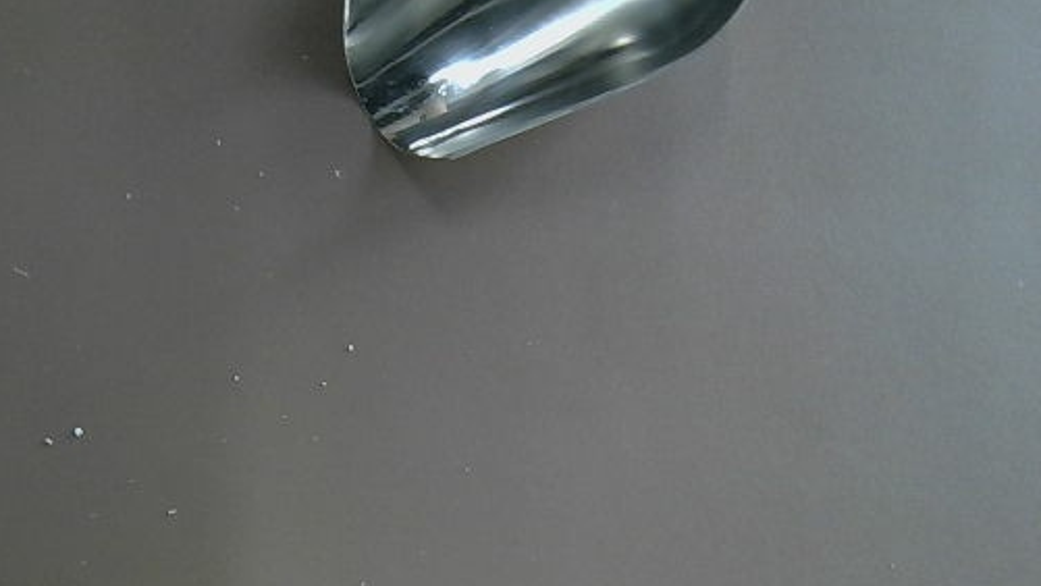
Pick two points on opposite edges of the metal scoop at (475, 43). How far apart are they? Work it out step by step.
True span ≈ 12.1 cm
Endpoints: (345, 43), (703, 43)
Span in pixels = 703 - 345 = 358 px
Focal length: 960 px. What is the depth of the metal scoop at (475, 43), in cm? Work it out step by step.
Depth = focal length * true span / span in pixels = 960 * 12.1 / 358 = 32.4 cm
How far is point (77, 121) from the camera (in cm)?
34.7
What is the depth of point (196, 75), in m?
0.348
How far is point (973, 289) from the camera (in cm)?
36.2
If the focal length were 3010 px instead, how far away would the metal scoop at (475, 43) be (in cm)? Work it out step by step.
Depth = focal length * true span / span in pixels = 3010 * 12.1 / 358 = 101.7 cm
